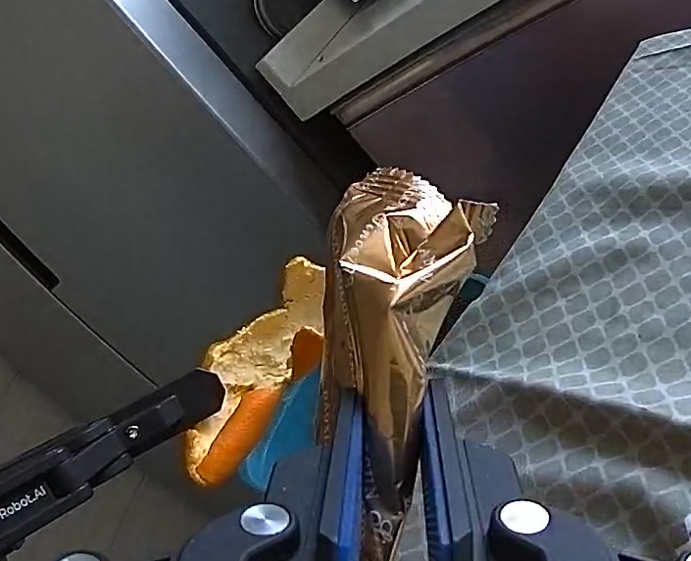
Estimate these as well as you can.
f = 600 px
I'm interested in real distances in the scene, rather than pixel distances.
the spot at (71, 191) ↔ the spot at (523, 116) distance - 581 mm
range to the spot at (218, 249) - 743 mm
the spot at (363, 224) distance from viewpoint - 131 mm
